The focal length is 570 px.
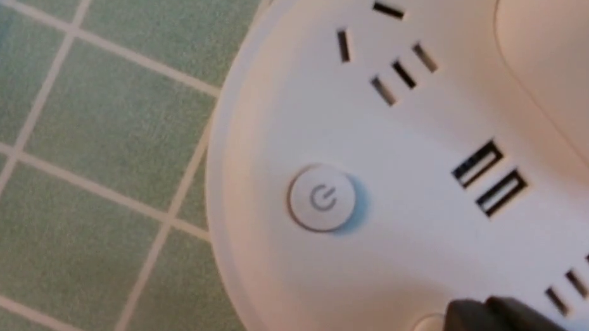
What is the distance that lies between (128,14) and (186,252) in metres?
0.07

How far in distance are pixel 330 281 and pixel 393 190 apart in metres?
0.03

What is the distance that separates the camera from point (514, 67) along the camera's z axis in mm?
138

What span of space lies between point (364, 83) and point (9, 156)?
101mm

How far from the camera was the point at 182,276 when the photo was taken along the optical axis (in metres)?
0.16

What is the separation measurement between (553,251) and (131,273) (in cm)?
10.9

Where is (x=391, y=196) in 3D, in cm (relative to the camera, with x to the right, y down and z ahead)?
(2.2, 0.7, 13.4)

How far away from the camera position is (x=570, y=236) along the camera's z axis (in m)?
0.14

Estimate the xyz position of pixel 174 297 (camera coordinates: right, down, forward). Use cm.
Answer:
(-3.4, 3.7, 15.9)

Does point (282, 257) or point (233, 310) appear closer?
point (282, 257)

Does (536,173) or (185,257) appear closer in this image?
(536,173)

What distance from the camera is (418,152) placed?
0.447 ft

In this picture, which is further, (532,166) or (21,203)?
(21,203)

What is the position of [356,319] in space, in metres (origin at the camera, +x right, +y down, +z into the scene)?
(0.014, 0.035, 0.131)

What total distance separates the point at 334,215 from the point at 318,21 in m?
0.05

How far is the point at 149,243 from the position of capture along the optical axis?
0.16 meters

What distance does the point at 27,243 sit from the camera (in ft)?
0.52

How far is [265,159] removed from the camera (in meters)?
0.13

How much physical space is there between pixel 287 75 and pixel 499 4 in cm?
5.2

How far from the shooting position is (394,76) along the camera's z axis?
138 millimetres

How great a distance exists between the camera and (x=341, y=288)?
13.1 cm
